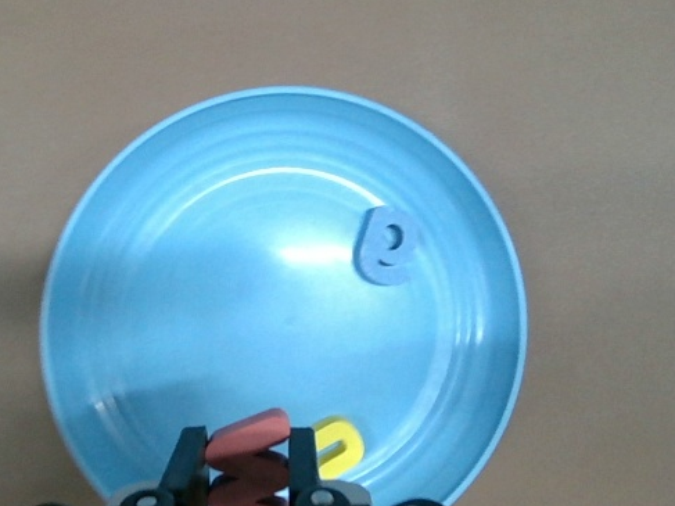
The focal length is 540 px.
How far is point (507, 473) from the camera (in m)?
0.252
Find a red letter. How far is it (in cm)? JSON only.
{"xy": [248, 458], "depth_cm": 15.0}
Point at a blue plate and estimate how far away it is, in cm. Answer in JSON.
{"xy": [198, 286], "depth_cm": 23.3}
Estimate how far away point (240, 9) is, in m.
0.238
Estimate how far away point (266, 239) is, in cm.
23.6
